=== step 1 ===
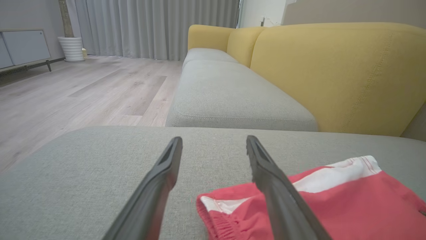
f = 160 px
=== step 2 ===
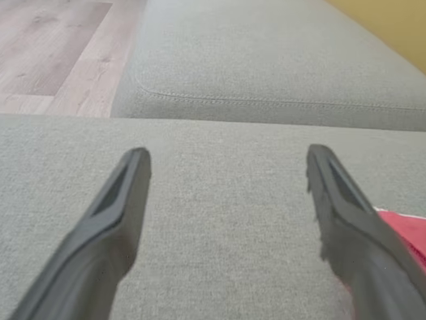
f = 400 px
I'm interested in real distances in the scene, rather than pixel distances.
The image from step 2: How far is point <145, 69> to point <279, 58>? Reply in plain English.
They're about 22.0 centimeters apart.

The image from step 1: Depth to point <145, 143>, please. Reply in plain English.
Around 32.0 centimeters.

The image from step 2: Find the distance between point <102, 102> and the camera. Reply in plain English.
Around 122.1 centimeters.

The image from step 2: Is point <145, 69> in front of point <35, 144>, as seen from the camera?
no

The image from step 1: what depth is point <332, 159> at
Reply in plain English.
That's 30.5 centimeters.

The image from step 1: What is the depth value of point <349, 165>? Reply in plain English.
The depth is 25.5 centimeters.

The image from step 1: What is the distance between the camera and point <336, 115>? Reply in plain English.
58.4 centimeters, roughly.

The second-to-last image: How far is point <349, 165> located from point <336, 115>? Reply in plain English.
About 41.6 centimeters apart.

